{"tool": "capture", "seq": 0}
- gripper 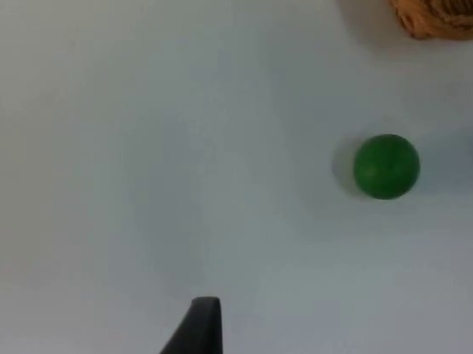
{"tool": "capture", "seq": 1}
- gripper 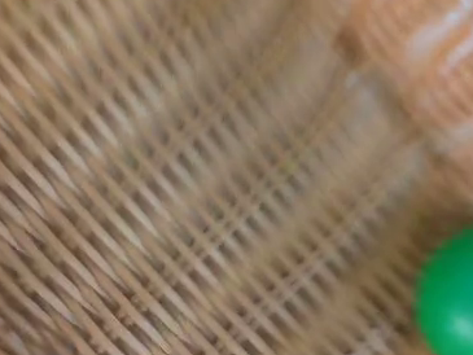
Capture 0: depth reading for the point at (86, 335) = 13.2 inches
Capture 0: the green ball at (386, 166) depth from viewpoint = 13.6 inches
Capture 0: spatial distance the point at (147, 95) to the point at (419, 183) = 8.1 inches
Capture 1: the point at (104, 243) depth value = 9.2 inches
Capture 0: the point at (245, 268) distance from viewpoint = 14.0 inches
